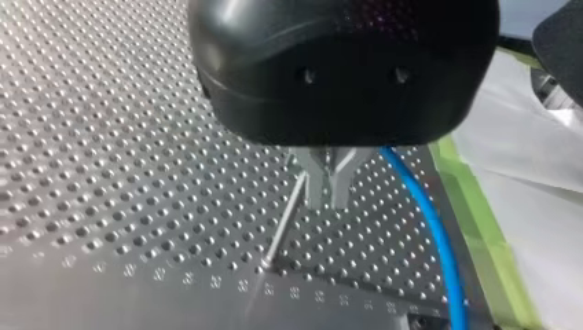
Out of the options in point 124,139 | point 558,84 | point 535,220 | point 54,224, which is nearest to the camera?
point 54,224

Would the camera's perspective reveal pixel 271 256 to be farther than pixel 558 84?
No

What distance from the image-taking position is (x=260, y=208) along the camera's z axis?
0.368m

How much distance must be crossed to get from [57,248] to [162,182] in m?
0.096

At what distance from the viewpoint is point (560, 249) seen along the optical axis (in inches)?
17.63

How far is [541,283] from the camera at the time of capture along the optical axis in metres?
0.400

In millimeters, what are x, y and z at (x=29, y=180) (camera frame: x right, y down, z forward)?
(-204, 2, 321)

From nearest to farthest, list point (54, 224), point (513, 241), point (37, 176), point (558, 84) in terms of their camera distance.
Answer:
point (54, 224), point (37, 176), point (513, 241), point (558, 84)

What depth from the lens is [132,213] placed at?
32.7 centimetres

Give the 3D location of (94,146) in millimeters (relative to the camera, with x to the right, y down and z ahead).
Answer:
(-175, -27, 363)

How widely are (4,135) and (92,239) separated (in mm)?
130

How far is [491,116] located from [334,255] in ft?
1.409

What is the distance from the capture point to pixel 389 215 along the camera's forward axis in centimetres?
40.7

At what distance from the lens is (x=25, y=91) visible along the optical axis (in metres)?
0.387

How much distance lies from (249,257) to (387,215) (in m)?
0.149

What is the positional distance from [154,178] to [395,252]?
221mm

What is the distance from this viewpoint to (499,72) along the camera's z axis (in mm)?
800

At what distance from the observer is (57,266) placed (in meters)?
0.281

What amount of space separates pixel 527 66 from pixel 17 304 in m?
0.937

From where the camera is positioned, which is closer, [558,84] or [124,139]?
[124,139]

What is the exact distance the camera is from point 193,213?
1.126ft

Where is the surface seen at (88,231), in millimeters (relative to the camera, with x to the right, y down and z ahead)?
(-151, 39, 306)

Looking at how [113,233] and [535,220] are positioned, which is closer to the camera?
[113,233]
